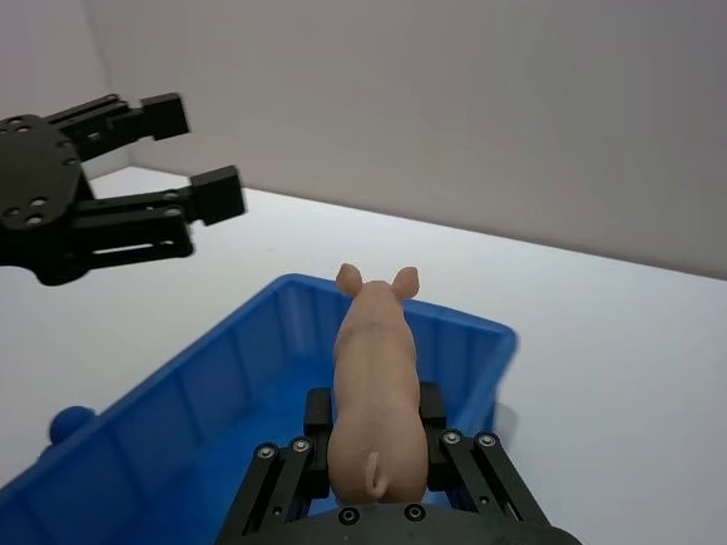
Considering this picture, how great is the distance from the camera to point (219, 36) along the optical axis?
640mm

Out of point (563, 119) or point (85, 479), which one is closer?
point (85, 479)

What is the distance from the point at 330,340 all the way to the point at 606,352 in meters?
0.21

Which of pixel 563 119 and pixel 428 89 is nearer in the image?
pixel 563 119

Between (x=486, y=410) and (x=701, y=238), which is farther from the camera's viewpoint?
(x=701, y=238)

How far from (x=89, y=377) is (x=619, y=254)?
50.6 cm

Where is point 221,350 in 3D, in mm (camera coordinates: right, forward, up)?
(-92, 319, -51)

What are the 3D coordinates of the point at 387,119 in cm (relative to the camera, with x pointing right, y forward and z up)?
(2.8, 57.3, 17.7)

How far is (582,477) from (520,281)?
0.22 m

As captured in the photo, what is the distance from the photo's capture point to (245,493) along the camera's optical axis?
0.12 m

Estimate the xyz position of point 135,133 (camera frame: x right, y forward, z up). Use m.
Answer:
(-0.107, 0.231, 0.066)

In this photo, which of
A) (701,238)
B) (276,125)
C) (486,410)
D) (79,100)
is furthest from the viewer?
(79,100)

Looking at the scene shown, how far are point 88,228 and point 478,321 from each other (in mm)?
220

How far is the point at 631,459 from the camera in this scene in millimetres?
300

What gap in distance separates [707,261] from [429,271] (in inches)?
10.13

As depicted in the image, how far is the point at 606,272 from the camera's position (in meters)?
0.47

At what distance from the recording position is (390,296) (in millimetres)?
173

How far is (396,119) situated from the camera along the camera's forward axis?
1.859 feet

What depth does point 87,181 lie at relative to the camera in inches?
7.33

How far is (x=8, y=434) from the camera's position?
356 millimetres

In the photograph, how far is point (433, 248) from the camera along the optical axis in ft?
1.77

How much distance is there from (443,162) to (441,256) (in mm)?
113

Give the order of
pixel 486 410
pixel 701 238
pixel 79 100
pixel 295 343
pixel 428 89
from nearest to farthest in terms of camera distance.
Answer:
pixel 486 410, pixel 295 343, pixel 701 238, pixel 428 89, pixel 79 100
